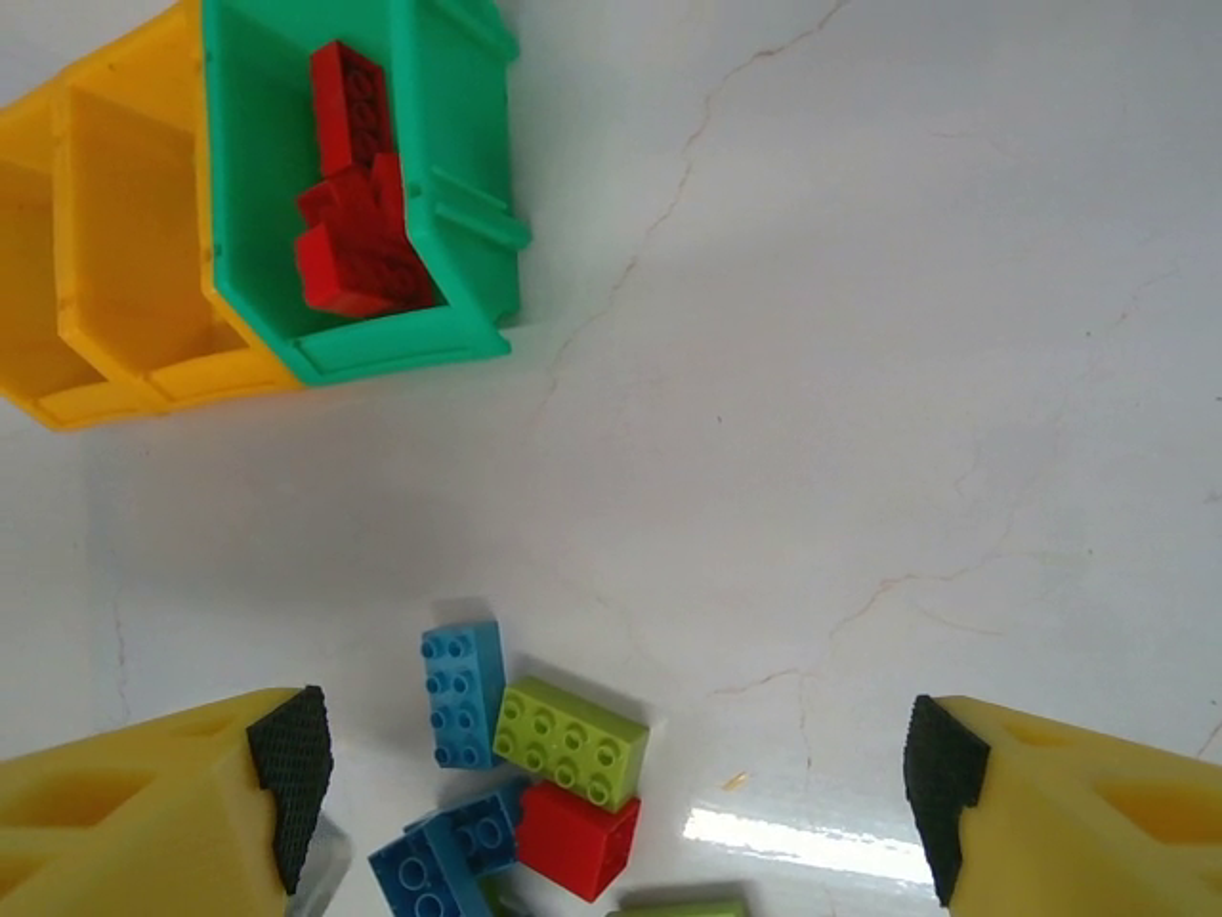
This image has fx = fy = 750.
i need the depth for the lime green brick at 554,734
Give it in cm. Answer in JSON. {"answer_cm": 31.8}
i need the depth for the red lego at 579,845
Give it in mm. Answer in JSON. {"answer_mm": 299}
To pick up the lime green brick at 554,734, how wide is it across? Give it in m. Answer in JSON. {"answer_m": 0.035}
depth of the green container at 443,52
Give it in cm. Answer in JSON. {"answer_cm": 30.1}
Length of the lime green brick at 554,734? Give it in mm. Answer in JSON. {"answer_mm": 65}
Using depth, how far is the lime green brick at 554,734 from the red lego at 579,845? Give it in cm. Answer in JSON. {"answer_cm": 4.4}
